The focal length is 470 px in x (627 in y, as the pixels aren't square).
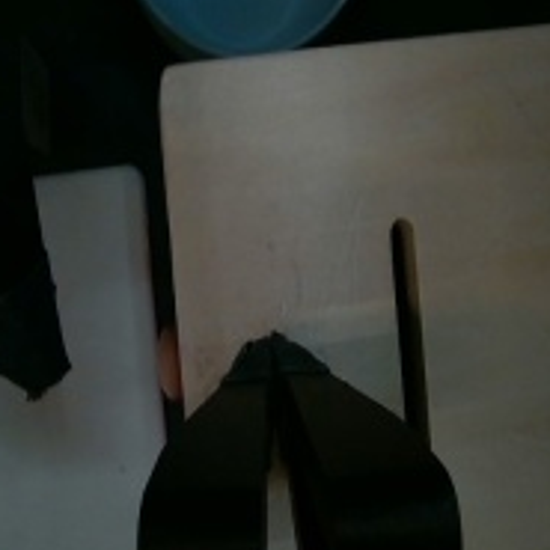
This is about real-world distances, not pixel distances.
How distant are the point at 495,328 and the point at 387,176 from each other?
0.050 m

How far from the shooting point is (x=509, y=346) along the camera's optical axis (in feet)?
0.502

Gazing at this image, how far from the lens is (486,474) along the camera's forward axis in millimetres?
151

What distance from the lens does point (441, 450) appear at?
5.86 inches

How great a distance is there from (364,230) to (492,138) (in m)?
0.048

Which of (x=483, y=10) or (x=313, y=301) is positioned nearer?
(x=313, y=301)

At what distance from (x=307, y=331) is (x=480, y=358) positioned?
57 millimetres

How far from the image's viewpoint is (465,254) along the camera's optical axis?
0.152 meters

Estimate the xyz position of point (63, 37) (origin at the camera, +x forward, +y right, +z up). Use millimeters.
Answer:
(235, -108, 91)

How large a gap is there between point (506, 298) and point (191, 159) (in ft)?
0.344

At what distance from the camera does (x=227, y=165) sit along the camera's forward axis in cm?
14.1

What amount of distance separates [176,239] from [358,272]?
0.183 ft

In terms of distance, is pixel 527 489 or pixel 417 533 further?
pixel 527 489

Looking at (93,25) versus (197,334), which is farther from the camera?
(93,25)

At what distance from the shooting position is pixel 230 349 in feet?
0.456

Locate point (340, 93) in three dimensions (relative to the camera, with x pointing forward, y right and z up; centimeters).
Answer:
(14.7, 2.0, 4.2)

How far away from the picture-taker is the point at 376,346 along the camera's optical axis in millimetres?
146

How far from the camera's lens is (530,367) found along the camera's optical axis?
15.4 centimetres

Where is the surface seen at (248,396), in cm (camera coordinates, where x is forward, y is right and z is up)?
(10.2, -0.6, -2.0)

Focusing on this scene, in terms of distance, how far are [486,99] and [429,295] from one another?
5.0 centimetres

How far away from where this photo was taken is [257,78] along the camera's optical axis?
0.143 meters

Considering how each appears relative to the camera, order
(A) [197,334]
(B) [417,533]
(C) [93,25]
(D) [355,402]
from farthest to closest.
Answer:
(C) [93,25] → (A) [197,334] → (D) [355,402] → (B) [417,533]

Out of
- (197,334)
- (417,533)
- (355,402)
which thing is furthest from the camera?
(197,334)
